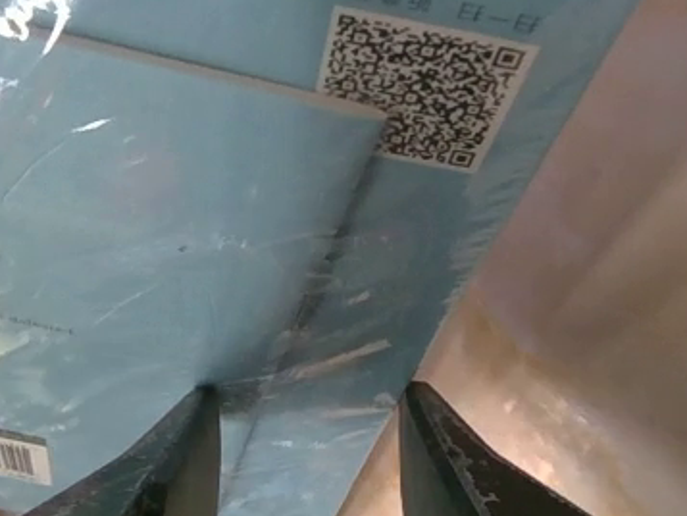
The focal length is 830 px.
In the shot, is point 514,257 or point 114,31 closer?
point 114,31

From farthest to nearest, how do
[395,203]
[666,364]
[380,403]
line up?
[380,403], [666,364], [395,203]

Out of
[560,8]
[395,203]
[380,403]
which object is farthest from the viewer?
[380,403]

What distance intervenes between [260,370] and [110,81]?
59mm

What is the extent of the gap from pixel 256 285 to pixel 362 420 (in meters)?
0.05

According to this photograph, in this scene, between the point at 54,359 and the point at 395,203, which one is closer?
the point at 395,203

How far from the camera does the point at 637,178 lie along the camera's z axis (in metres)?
0.12

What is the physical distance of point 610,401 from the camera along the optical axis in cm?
13.5

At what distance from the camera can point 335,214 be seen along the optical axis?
10.3 centimetres

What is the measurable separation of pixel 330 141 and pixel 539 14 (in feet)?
0.09

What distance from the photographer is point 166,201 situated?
103 mm

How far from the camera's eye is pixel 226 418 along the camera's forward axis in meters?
0.15

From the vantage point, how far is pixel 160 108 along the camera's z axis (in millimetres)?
92

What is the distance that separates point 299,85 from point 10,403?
0.322 ft

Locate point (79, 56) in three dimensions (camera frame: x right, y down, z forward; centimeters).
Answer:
(-2.8, -2.1, 8.7)

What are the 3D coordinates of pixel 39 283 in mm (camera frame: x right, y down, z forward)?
(-44, 4, 120)

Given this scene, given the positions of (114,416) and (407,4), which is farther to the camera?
(114,416)

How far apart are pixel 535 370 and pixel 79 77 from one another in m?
0.09

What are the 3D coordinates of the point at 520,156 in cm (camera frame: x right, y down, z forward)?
(2.0, -1.1, 9.4)

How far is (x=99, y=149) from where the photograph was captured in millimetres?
97

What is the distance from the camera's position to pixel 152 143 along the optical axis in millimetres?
96

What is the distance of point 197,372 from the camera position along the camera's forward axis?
13.5 centimetres

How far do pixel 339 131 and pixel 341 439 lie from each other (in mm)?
81
